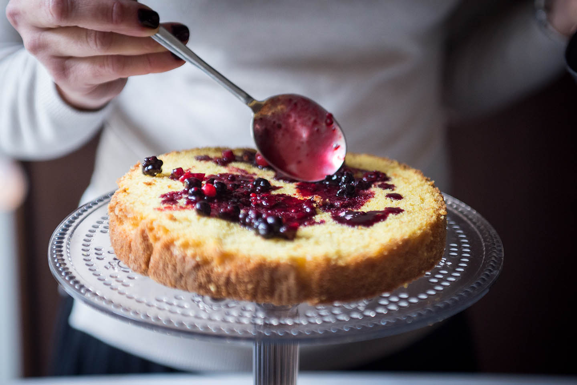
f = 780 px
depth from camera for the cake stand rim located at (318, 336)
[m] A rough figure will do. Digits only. 0.43
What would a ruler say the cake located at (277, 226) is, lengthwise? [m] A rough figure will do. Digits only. 0.22
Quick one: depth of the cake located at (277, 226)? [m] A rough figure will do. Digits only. 0.50
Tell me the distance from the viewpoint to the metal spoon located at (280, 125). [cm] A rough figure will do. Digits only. 60
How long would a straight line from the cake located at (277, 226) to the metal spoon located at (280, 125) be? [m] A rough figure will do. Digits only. 0.13
